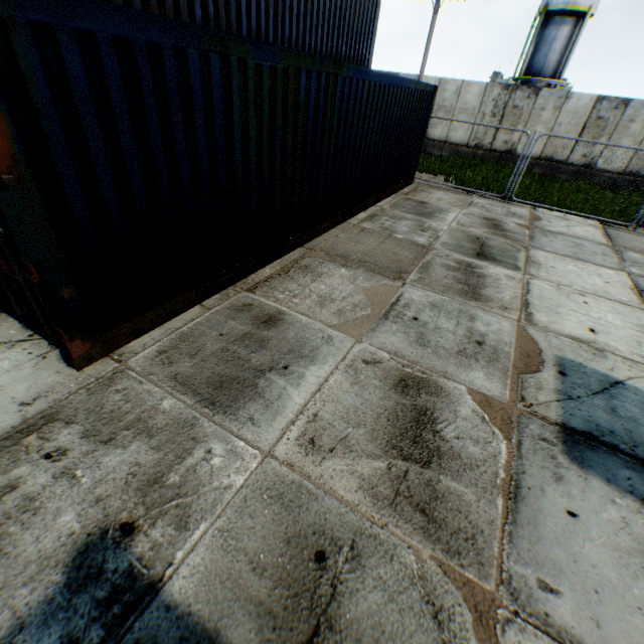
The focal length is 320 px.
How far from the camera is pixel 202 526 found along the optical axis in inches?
93.0

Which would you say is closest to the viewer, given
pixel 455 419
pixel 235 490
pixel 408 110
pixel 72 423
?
pixel 235 490

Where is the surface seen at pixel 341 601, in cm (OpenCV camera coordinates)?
(13, 183, 211)

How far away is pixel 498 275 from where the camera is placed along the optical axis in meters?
6.45

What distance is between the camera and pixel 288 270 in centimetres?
567

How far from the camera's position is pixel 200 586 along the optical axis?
209 cm

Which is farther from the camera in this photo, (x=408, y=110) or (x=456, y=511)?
(x=408, y=110)

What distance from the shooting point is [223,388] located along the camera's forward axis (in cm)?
341

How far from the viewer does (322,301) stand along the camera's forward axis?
196 inches

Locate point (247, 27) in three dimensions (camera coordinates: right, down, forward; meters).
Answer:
(-1.53, -5.99, 6.55)

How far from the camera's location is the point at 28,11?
7.07 ft

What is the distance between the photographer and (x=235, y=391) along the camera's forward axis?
3.39 meters

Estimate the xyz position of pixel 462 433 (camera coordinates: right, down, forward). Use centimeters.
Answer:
(143, 113, 328)

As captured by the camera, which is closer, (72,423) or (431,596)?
(431,596)

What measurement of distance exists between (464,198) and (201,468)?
38.7 feet

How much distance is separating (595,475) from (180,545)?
12.0 feet

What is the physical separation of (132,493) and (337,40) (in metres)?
11.8

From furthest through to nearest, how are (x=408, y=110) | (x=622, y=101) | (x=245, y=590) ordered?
(x=622, y=101), (x=408, y=110), (x=245, y=590)

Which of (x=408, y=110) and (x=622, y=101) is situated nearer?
(x=408, y=110)

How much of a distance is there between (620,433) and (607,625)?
6.78 ft

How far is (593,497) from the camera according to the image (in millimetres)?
2871

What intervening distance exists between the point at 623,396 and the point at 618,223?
9.31 metres

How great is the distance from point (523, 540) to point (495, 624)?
0.67 metres
